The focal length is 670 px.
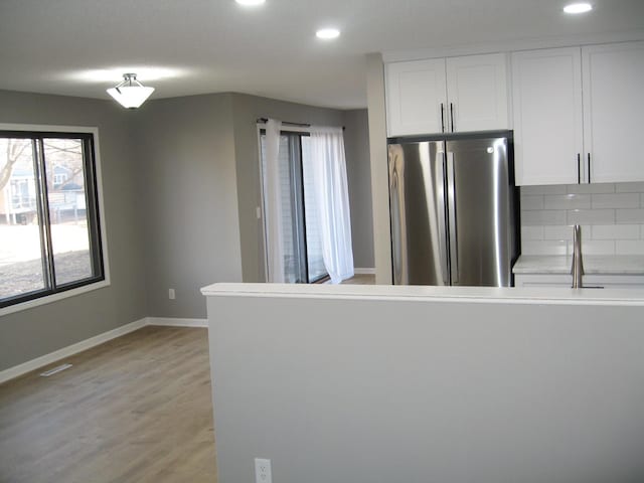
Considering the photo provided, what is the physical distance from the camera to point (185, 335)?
6.57 m

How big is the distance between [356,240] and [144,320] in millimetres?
3544

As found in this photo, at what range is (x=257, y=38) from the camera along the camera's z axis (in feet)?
12.9

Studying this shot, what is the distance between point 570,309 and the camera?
7.92ft

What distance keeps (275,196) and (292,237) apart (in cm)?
88

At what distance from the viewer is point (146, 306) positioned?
23.5 ft

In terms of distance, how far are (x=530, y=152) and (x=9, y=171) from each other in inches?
164

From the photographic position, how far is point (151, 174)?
691 centimetres

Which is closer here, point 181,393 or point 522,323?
point 522,323

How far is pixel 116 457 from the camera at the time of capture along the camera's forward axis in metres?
3.84

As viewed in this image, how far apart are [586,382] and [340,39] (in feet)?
8.33

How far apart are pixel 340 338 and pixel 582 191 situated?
9.16 feet

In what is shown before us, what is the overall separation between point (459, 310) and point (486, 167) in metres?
1.99

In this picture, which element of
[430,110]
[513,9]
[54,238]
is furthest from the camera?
[54,238]

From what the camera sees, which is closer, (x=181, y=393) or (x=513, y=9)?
(x=513, y=9)

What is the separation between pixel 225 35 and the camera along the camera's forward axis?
379 cm

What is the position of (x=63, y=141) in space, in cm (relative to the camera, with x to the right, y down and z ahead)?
(-237, -92, 616)

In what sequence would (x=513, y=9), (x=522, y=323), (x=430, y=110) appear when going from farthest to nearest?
1. (x=430, y=110)
2. (x=513, y=9)
3. (x=522, y=323)

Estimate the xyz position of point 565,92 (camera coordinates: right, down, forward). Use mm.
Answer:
(1587, -976, 4379)

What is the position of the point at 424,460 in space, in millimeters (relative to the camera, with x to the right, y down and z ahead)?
(408, 873, 2676)

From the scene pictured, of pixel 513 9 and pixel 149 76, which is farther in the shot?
pixel 149 76

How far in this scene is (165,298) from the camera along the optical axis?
23.1 ft

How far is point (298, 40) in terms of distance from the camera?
4.05 meters
